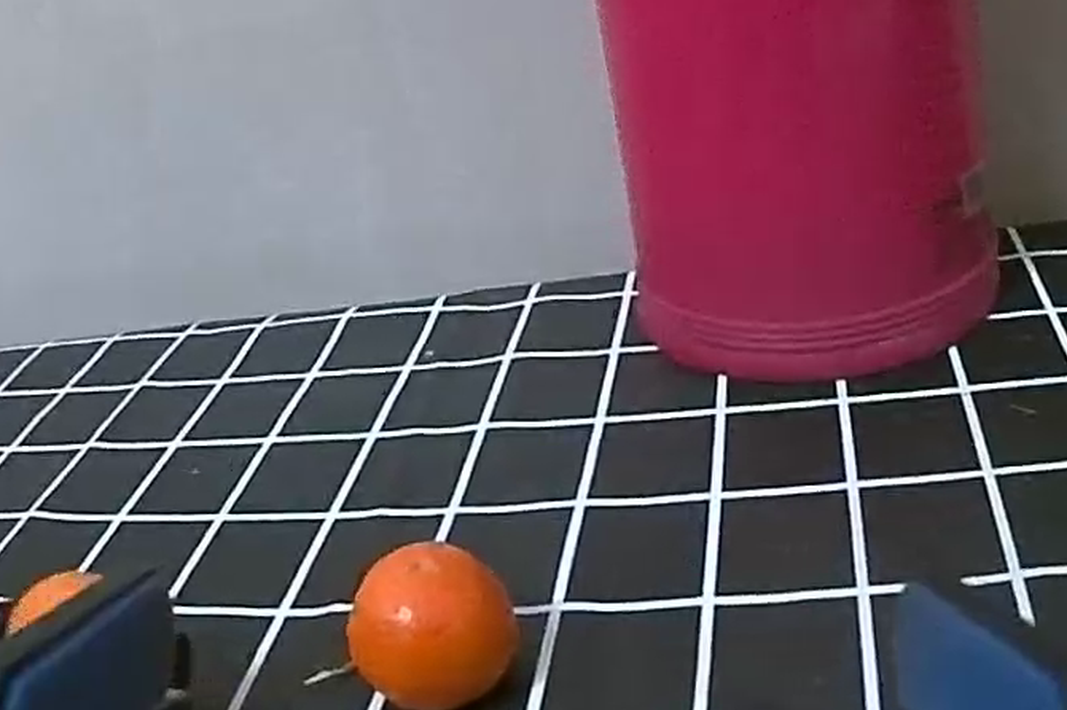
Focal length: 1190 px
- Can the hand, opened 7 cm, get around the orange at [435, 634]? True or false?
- True
